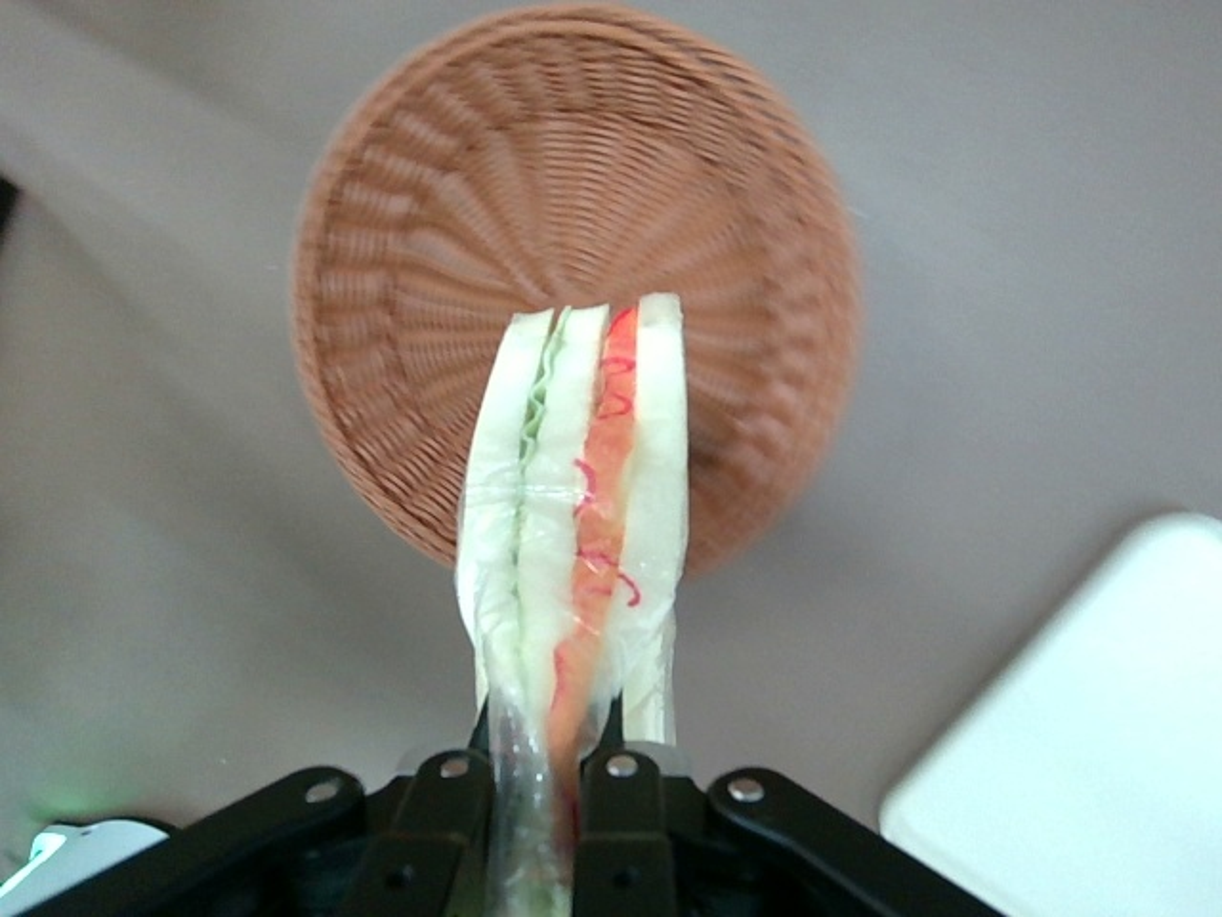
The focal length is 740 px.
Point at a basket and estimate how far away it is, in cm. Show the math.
Pixel: (562, 153)
Edge pixels: (297, 275), (856, 297)
Size in pixels = √((856 − 297)² + (297 − 275)²) = 559 px
Real size ≈ 28.6 cm
Distance = focal length × real size / size in pixels = 740 × 28.6 / 559 = 37.9 cm
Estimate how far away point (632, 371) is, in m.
0.18
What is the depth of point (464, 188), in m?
0.41
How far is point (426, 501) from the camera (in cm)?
42.2
